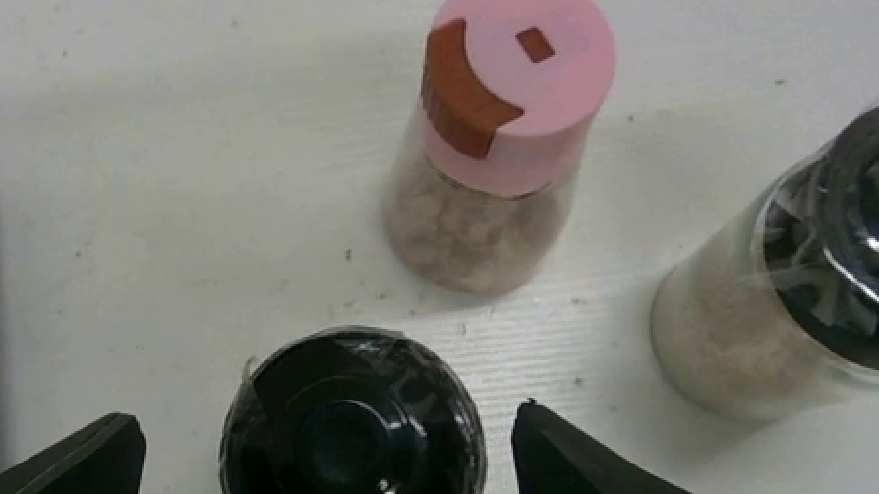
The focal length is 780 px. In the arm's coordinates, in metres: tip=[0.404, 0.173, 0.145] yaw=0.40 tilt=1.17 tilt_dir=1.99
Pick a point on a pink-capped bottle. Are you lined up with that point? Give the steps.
Pink-capped bottle: at (502, 144)
Spot straight below the gripper: (360, 488)
Gap right in the picture ≈ 0.042 m
Gap up in the picture ≈ 0.071 m
Picture right, in the arm's axes = (cos(yaw), sin(yaw)) = (cos(0.40), sin(0.40)) = (0.921, 0.389)
Picture up, in the arm's axes = (-sin(yaw), cos(yaw)) = (-0.389, 0.921)
Move = gap right × picture right + gap up × picture up = 0.042 × (0.921, 0.389) + 0.071 × (-0.389, 0.921) = (0.011, 0.082) m
Target = tip + move = (0.404, 0.173) + (0.011, 0.082) = (0.415, 0.255) m
Distance to move = √(0.011² + 0.082²) = 0.083 m
Lined up (within 0.02 m)? 0.083 ≥ 0.02, so no
